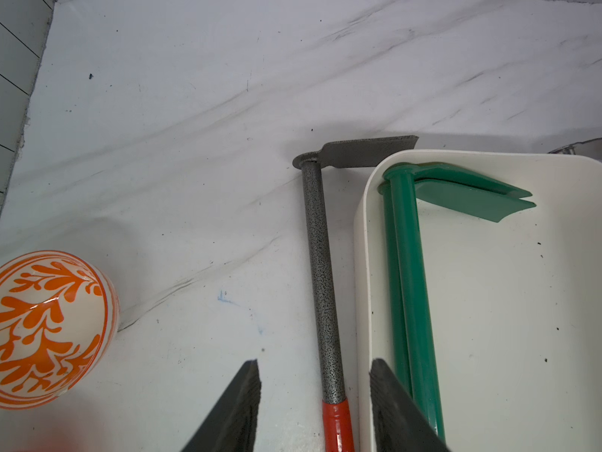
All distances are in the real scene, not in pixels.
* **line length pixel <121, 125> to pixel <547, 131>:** 21.0 in
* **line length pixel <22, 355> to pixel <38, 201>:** 6.0 in
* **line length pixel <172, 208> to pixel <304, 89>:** 8.4 in
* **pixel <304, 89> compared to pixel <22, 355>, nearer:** Pixel <22, 355>
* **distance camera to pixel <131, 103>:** 12.2 in
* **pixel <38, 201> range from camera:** 11.1 in
